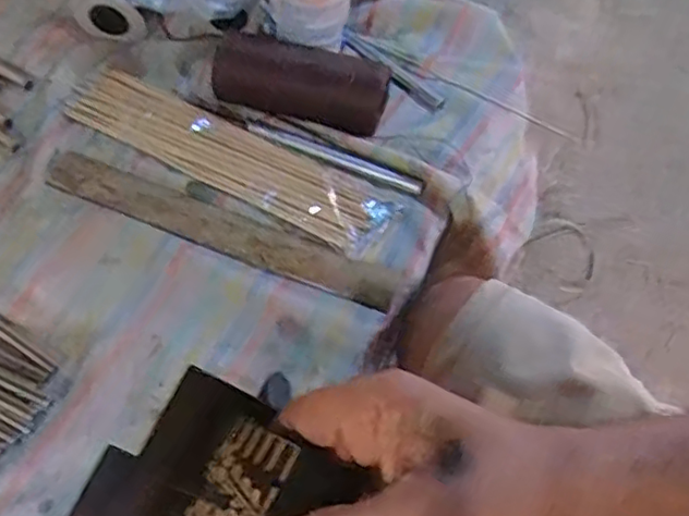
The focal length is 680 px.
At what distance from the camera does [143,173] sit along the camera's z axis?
56.6cm

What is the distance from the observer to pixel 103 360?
18.61 inches

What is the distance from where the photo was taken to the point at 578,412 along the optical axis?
0.420 meters

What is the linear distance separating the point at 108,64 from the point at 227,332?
0.305 metres

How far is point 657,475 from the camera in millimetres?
271

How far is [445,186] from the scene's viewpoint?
565mm

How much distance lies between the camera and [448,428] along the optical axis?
0.840 ft

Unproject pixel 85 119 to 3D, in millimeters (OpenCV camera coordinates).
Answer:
(-228, -122, 595)

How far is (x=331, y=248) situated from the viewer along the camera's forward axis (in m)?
0.535

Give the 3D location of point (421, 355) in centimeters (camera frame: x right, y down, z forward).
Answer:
(5.3, 6.8, 46.8)

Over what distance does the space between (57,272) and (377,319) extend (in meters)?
0.244

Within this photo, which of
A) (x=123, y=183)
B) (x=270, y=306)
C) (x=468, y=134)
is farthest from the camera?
(x=468, y=134)

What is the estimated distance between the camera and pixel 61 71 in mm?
623

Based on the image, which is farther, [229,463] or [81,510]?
[81,510]

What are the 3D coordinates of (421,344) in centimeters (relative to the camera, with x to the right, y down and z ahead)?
(5.4, 6.1, 47.5)

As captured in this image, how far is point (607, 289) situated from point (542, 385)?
0.677m

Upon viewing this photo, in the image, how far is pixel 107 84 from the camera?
0.615m

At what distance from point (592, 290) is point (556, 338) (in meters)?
0.642

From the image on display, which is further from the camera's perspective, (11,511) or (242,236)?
(242,236)

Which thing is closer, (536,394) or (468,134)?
(536,394)

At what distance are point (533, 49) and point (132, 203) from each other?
841 mm

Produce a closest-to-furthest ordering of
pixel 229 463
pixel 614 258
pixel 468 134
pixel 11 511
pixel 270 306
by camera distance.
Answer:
pixel 229 463, pixel 11 511, pixel 270 306, pixel 468 134, pixel 614 258

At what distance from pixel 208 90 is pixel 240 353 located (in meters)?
0.260
